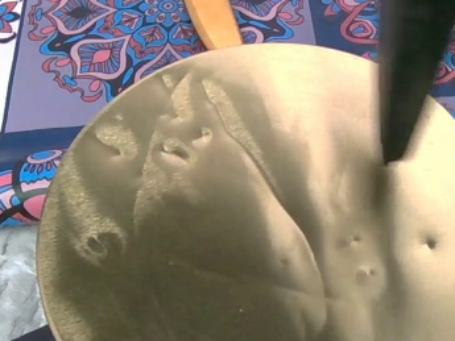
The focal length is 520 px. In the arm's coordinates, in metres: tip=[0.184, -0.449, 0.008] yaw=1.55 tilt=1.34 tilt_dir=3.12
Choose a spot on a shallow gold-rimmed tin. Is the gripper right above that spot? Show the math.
Shallow gold-rimmed tin: pixel (272, 300)
Spot straight below the gripper: (281, 302)
Offset right in the image ≈ 0.000 m
Offset up in the image ≈ -0.022 m
Image right, in the arm's axes = (cos(yaw), sin(yaw)) = (cos(1.55), sin(1.55)) = (0.021, 1.000)
Image up, in the arm's axes = (-sin(yaw), cos(yaw)) = (-1.000, 0.021)
Move = offset right × image right + offset up × image up = 0.000 × (0.021, 1.000) + (-0.022) × (-1.000, 0.021) = (0.022, 0.000) m
Goal = tip + move = (0.184, -0.449) + (0.022, 0.000) = (0.206, -0.449) m
Distance to move = √(0.022² + 0.000²) = 0.022 m
Lined up (within 0.02 m)? 0.022 ≥ 0.02, so no
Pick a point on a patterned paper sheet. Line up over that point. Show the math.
Patterned paper sheet: pixel (20, 24)
Spot straight below the gripper: (281, 302)
Offset right in the image ≈ -0.106 m
Offset up in the image ≈ 0.115 m
Image right, in the arm's axes = (cos(yaw), sin(yaw)) = (cos(1.55), sin(1.55)) = (0.021, 1.000)
Image up, in the arm's axes = (-sin(yaw), cos(yaw)) = (-1.000, 0.021)
Move = offset right × image right + offset up × image up = -0.106 × (0.021, 1.000) + 0.115 × (-1.000, 0.021) = (-0.117, -0.104) m
Goal = tip + move = (0.184, -0.449) + (-0.117, -0.104) = (0.067, -0.553) m
Distance to move = √((-0.117)² + (-0.104)²) = 0.157 m
Lined up before moving (within 0.02 m)? 0.157 ≥ 0.02, so no
